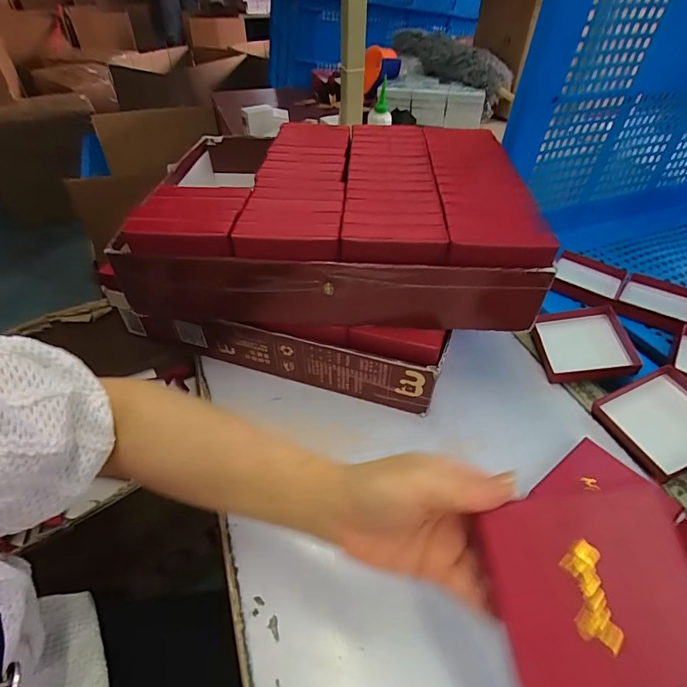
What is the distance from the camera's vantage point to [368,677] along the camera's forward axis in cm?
28.4

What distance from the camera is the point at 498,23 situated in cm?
101.8

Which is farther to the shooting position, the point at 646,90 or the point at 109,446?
the point at 646,90

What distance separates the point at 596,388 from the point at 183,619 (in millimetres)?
540

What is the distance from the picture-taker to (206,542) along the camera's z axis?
84.3cm

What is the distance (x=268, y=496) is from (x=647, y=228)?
78.9 centimetres

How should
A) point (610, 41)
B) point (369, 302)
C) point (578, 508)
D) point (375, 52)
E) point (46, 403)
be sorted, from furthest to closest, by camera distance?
1. point (375, 52)
2. point (610, 41)
3. point (369, 302)
4. point (46, 403)
5. point (578, 508)

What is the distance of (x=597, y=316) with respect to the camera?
1.652 feet

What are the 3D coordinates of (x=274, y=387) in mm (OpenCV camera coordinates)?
(-80, 51, 475)

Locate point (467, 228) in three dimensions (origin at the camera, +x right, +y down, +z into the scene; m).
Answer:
(0.107, -0.098, 0.350)

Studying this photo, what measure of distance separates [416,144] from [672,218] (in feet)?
1.82

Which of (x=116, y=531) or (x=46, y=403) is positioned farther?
(x=116, y=531)

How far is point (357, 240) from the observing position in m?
0.34

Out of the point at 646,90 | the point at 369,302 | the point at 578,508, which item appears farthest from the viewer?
the point at 646,90

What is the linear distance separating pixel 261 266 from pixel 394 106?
0.87m

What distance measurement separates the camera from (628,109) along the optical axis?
0.56m

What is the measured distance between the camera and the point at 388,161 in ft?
1.47

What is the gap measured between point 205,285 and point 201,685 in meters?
0.42

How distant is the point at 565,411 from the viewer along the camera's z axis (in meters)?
0.44

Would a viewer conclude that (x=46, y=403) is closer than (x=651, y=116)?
Yes

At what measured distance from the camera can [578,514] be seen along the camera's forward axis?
20.7 cm

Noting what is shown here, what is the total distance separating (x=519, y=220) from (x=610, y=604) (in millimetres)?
286

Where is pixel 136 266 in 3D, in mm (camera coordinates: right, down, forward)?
(-185, -69, 365)
